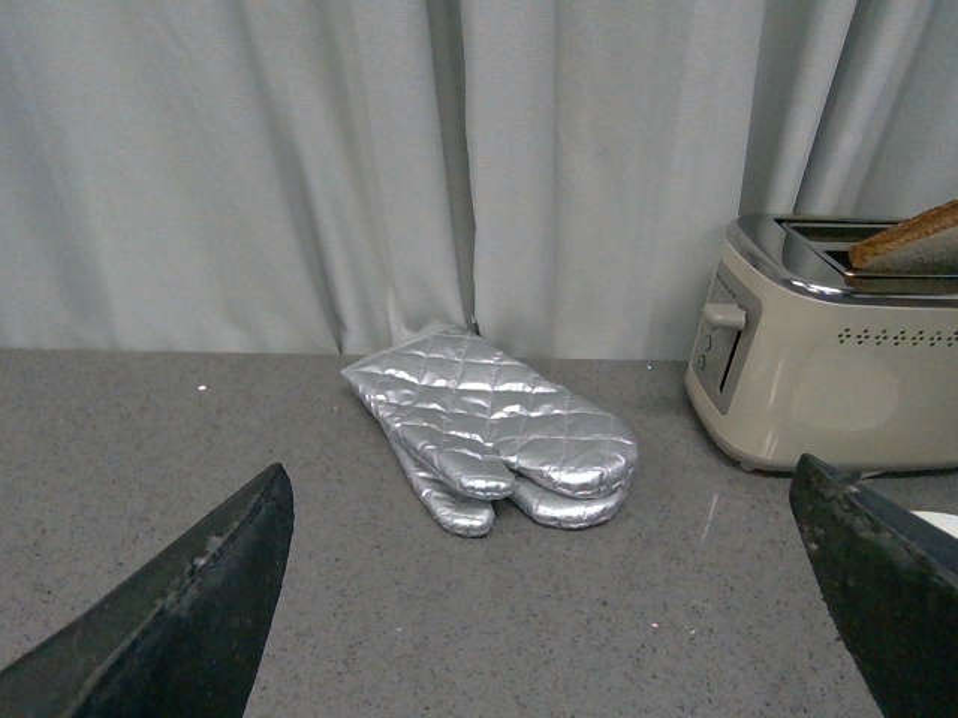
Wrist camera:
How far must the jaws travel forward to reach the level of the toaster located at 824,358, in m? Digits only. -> 0.308
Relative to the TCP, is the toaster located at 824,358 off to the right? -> yes
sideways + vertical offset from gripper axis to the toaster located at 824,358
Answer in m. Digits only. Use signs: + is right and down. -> 0.248, 0.149
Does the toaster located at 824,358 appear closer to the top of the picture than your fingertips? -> yes
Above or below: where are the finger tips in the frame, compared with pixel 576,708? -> above
